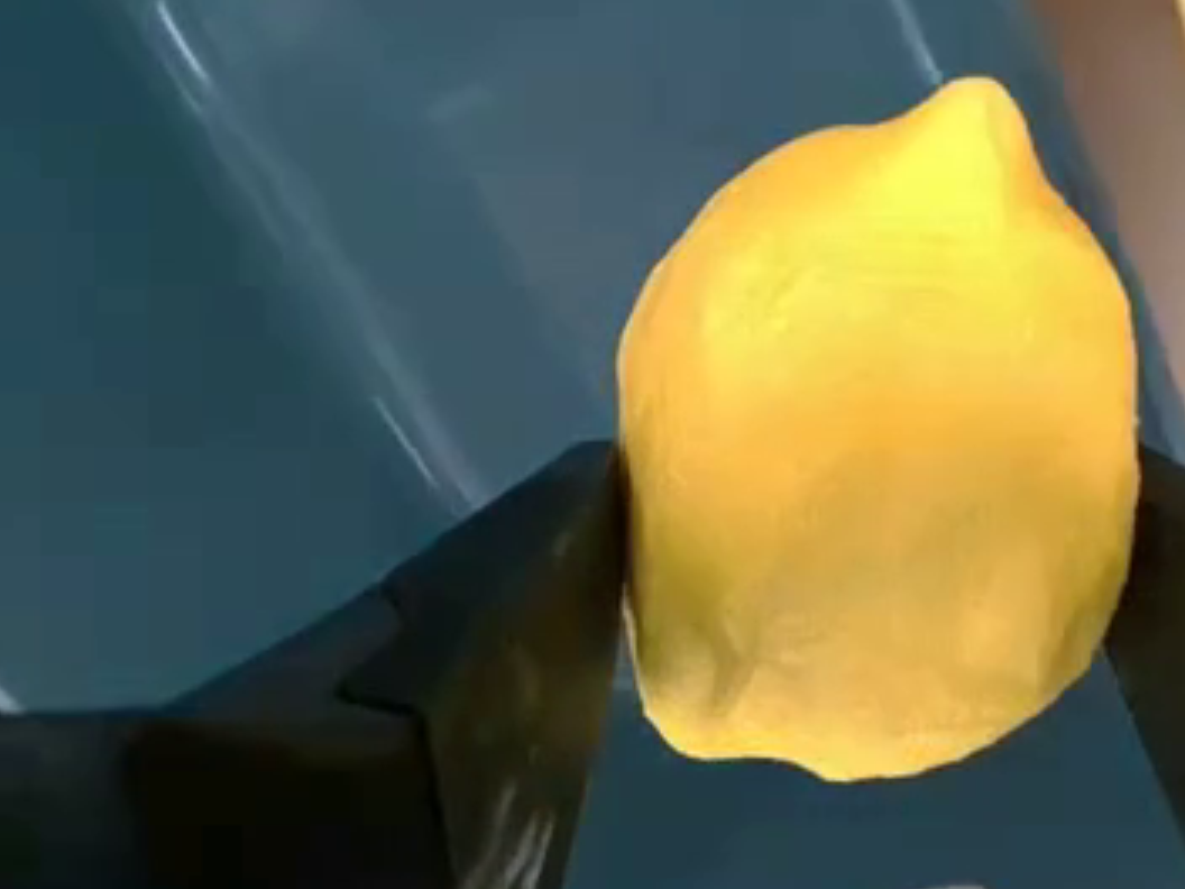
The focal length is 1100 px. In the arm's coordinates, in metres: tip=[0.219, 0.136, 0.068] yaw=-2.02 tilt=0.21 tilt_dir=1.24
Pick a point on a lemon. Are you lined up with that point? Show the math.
Lemon: at (880, 476)
Spot straight below the gripper: (860, 491)
Gap right in the image ≈ 0.004 m
Gap up in the image ≈ 0.015 m
Image right, in the arm's axes = (cos(yaw), sin(yaw)) = (cos(-2.02), sin(-2.02)) = (-0.434, -0.901)
Image up, in the arm's axes = (-sin(yaw), cos(yaw)) = (0.901, -0.434)
Move = gap right × image right + gap up × image up = 0.004 × (-0.434, -0.901) + 0.015 × (0.901, -0.434) = (0.012, -0.010) m
Goal = tip + move = (0.219, 0.136) + (0.012, -0.010) = (0.231, 0.126) m
Distance to move = √(0.012² + (-0.010)²) = 0.016 m
Lined up (within 0.02 m)? 0.016 < 0.02, so yes
